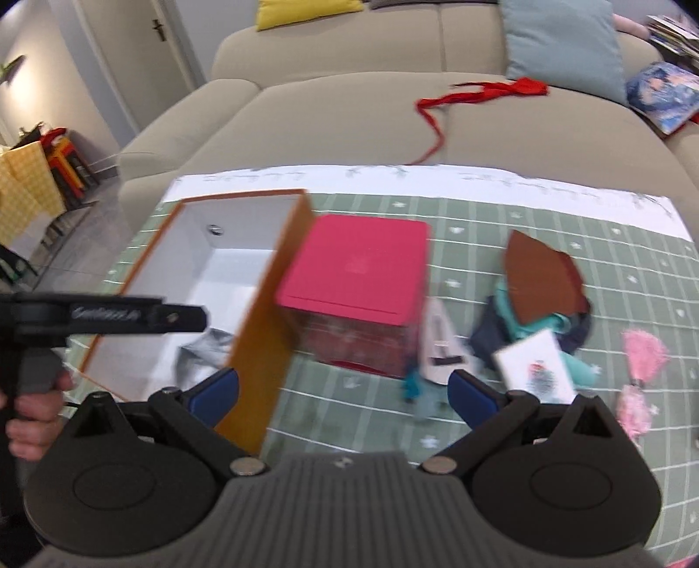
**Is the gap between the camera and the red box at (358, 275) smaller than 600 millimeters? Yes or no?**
yes

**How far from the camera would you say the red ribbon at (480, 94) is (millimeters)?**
around 657 millimeters

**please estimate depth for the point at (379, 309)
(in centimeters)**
around 26.1 centimeters

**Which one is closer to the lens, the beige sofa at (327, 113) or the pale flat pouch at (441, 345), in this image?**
the pale flat pouch

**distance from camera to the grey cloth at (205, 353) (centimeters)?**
around 36.8 centimeters

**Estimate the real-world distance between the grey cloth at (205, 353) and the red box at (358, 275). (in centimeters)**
around 21.6 centimeters

